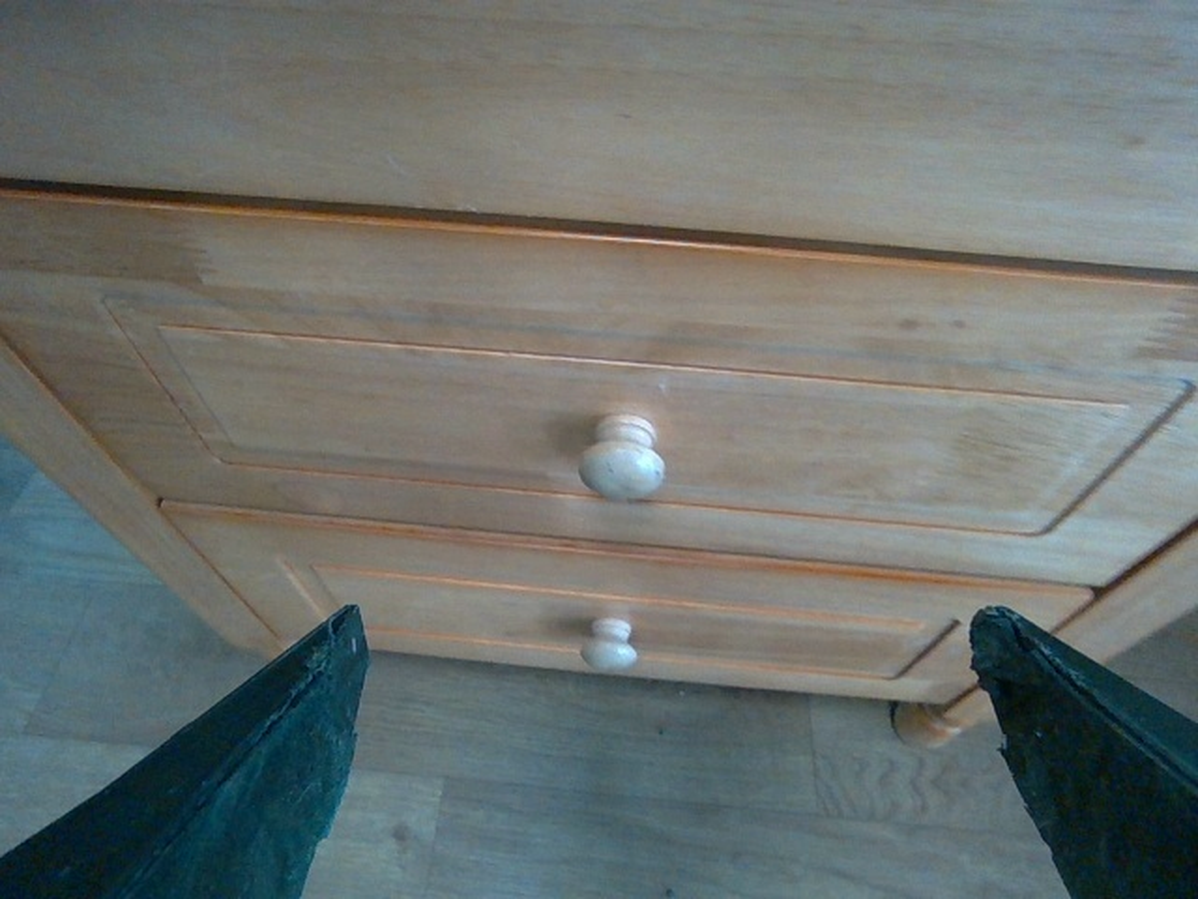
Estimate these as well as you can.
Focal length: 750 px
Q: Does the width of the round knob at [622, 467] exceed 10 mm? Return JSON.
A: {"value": true}
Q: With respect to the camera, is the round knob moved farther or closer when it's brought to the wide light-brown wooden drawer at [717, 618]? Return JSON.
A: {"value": "farther"}
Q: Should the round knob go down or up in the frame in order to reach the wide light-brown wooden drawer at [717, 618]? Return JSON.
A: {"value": "down"}
